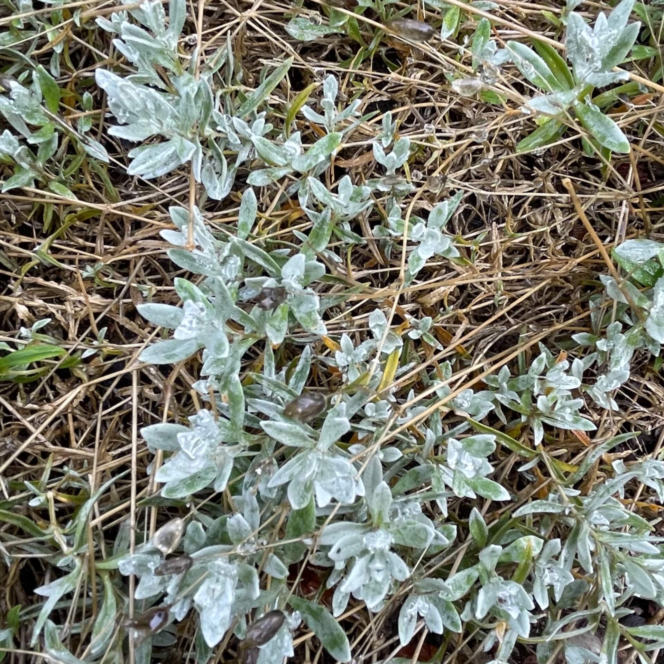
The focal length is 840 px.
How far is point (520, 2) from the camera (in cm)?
23.7
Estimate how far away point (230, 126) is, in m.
0.22
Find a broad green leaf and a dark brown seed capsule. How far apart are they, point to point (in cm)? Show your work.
Broad green leaf: at (104, 619), depth ≈ 19.7 cm
Dark brown seed capsule: at (411, 29), depth ≈ 21.4 cm
Gap across the image ≈ 16.2 cm
Depth gap = 21.4 − 19.7 = 1.7 cm
Straight-line distance = √(gap across the image² + depth gap²) = √(16.2² + 1.7²) = 16.3 cm
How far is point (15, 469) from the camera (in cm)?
22.1
